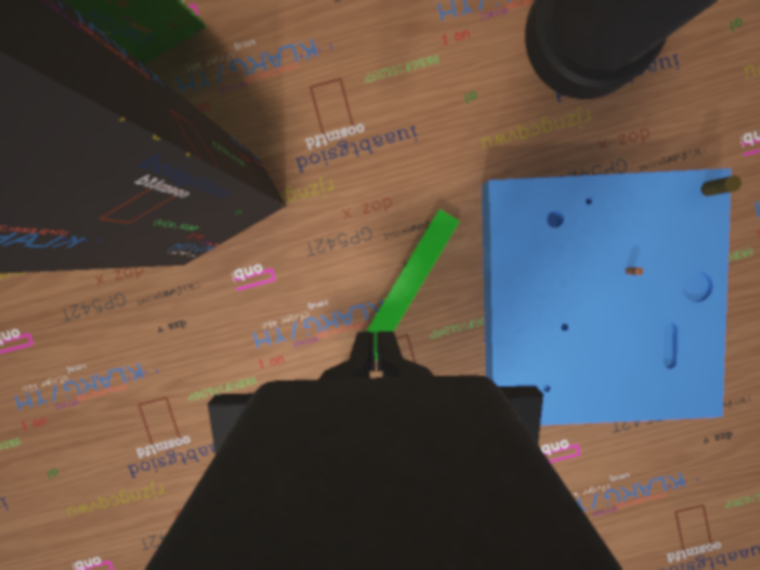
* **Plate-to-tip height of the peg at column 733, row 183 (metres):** 0.016
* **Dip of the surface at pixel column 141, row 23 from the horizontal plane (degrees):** 64
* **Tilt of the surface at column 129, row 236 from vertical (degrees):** 0
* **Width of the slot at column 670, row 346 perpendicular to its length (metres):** 0.009
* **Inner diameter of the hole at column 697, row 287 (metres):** 0.021
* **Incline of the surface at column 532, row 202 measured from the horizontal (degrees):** 0
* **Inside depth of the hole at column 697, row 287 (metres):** 0.004
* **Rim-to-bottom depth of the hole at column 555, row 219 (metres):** 0.008
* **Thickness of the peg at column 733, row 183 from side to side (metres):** 0.010
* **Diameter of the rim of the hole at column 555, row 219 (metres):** 0.012
